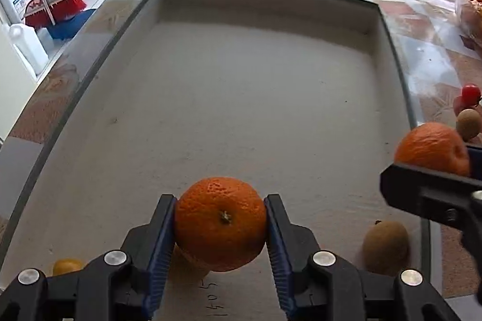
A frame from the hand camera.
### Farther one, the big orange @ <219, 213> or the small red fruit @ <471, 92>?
the small red fruit

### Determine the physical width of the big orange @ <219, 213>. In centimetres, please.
~3.4 centimetres

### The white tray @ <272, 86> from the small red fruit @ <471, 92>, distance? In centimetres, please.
~19.0 centimetres

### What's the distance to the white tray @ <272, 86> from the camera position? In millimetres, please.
~213 millimetres

